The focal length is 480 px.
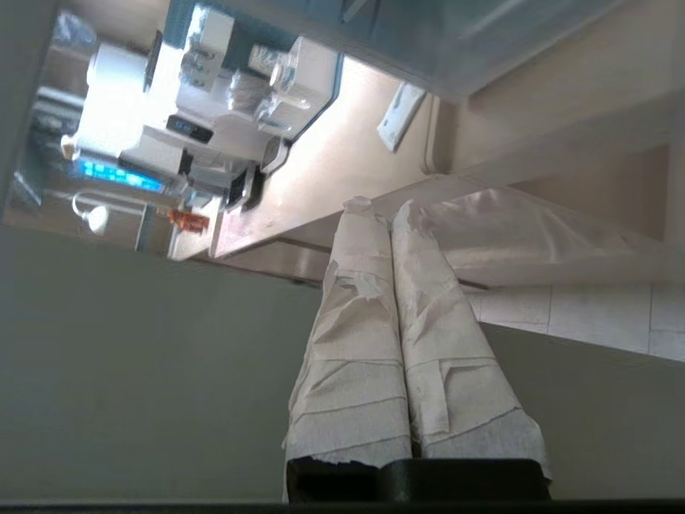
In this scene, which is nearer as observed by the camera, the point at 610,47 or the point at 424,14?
the point at 610,47

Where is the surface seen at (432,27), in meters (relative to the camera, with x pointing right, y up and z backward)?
(0.112, 0.286, -0.596)

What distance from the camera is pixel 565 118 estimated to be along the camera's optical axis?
0.493m

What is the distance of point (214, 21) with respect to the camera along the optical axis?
109.2 centimetres

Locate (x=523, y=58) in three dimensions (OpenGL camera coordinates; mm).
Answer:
(201, 221, -532)

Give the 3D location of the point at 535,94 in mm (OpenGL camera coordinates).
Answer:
(217, 183, -537)

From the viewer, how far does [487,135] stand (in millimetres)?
603

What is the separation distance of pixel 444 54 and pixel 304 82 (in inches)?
22.87

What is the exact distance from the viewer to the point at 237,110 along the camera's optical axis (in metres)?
1.335

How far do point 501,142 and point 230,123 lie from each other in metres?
0.988

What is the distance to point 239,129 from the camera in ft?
4.616

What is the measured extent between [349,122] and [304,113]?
0.746 ft

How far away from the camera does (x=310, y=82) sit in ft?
3.715

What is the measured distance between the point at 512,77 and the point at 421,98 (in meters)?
0.204

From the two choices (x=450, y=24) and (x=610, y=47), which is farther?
(x=450, y=24)

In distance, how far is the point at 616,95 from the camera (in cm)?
44.0

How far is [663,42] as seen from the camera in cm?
40.5

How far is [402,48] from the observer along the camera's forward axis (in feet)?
1.895

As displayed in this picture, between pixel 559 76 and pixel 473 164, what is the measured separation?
145mm

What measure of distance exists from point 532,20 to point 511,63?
5.6cm
